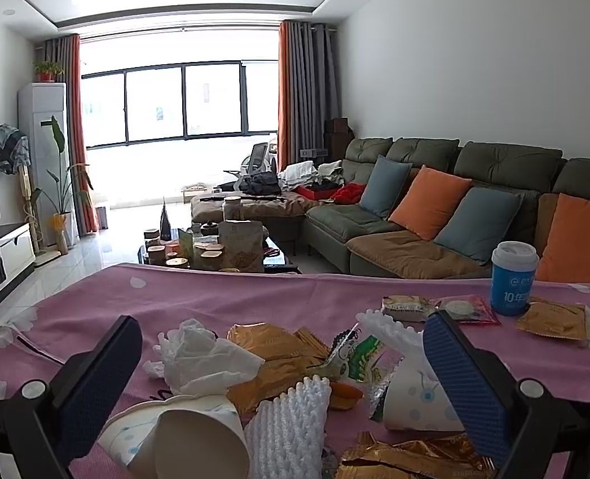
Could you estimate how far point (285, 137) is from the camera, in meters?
3.750
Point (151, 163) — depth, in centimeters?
461.7
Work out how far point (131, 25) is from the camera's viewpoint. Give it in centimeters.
295.3
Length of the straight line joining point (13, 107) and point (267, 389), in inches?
149.1
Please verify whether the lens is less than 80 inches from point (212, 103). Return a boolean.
False
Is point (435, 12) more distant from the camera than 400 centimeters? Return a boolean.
False
